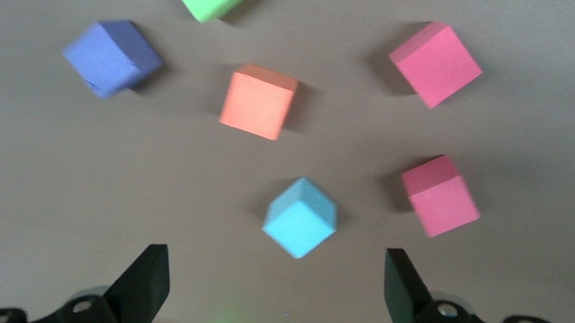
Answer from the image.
Looking through the wrist camera, the vertical separation between the gripper's forward line and the purple block near [112, 56] is 4.6 in up.
With the gripper as reference, the purple block near [112, 56] sits to the left.
Aligning the TCP with the red block near [260, 92] requires a shift to the left.
The purple block near [112, 56] lies ahead of the gripper tips, along the gripper axis, by 9.3 in.
Looking through the wrist camera, the vertical separation between the gripper's forward line and the red block near [260, 92] is 3.1 in up.
